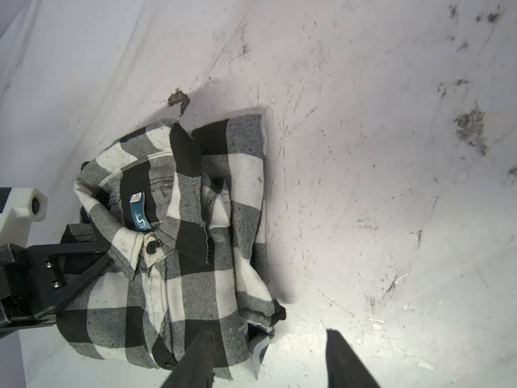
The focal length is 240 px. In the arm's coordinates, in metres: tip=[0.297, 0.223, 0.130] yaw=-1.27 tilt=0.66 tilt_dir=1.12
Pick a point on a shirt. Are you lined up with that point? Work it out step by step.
Shirt: pixel (187, 228)
Spot straight below the gripper: (333, 270)
Gap right in the image: about -0.103 m
Gap up in the image: about 0.031 m
Image right, in the arm's axes = (cos(yaw), sin(yaw)) = (cos(-1.27), sin(-1.27)) = (0.296, -0.955)
Image up, in the arm's axes = (-sin(yaw), cos(yaw)) = (0.955, 0.296)
Move = gap right * image right + gap up * image up = -0.103 * (0.296, -0.955) + 0.031 * (0.955, 0.296) = (-0.001, 0.108) m
Goal = tip + move = (0.297, 0.223) + (-0.001, 0.108) = (0.296, 0.331) m
Distance to move = sqrt((-0.001)^2 + 0.108^2) = 0.108 m
Lined up (within 0.02 m)? 0.108 >= 0.02, so no
